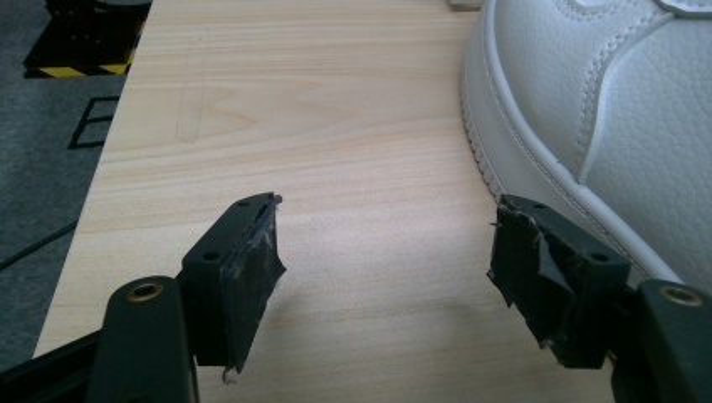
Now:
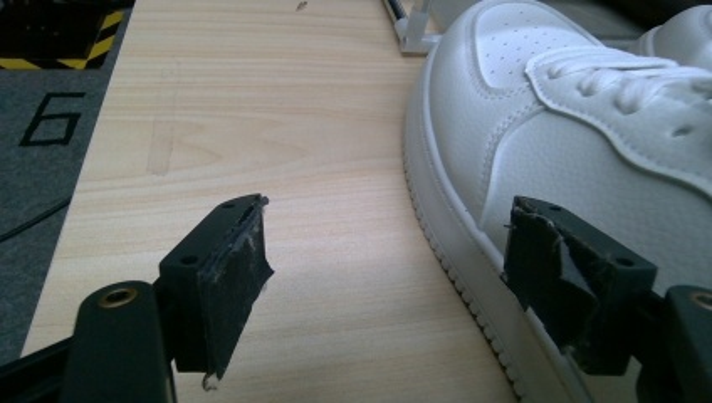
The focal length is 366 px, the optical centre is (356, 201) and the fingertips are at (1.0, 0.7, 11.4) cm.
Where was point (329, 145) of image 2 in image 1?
[376, 106]
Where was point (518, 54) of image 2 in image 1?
out of view
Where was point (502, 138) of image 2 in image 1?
[610, 63]
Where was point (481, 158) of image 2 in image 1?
[579, 93]
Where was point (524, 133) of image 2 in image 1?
[644, 52]
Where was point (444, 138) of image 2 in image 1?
[521, 79]
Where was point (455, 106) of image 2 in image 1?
[536, 38]
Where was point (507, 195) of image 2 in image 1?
[620, 134]
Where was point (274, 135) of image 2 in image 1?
[313, 97]
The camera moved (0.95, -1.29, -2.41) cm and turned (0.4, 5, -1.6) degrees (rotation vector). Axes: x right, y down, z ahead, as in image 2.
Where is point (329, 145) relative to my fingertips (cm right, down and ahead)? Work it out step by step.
Match in image 1: (376, 106)
Lens distortion: small
Corrected for the turn = (376, 106) rotated by (-0.4, -5, 1.6) degrees = (347, 109)
Parallax in y = 109 - 145 = -36 px
Pixels from centre = 109 - 201 = -92 px
Depth = (focal length * move down - pixels from centre * move ahead) / parallax = (366 * (-1.29) - (-92) * (-2.41)) / (-36) = (-472.14 - 221.72) / (-36) = -693.86 / (-36) = 19.3 cm
Right of the camera = (x - centre x) * depth / focal length = (329 - 356) * 19.3 / 366 = -1.4 cm
Down from the camera = (y - centre y) * depth / focal length = (145 - 201) * 19.3 / 366 = -3.0 cm
Offset = (right, down, depth) - fingertips = (-1.4, -3.0, 19.3) - (1.0, 0.7, 11.4) = (-2.4, -3.7, 7.9) cm
Would closing now pinch that exact spot? no
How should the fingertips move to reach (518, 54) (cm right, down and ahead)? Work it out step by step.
Match in image 1: out of view, so can't triangulate
Depth ≈ 14.7 cm
Right of the camera = (x - centre x) * depth / focal length = (518 - 356) * 14.7 / 366 = 6.5 cm
Down from the camera = (y - centre y) * depth / focal length = (54 - 201) * 14.7 / 366 = -5.9 cm
Offset = (right, down, depth) - fingertips = (6.5, -5.9, 14.7) - (1.0, 0.7, 11.4) = (5.5, -6.6, 3.3) cm
Would closing now pinch that exact spot? no
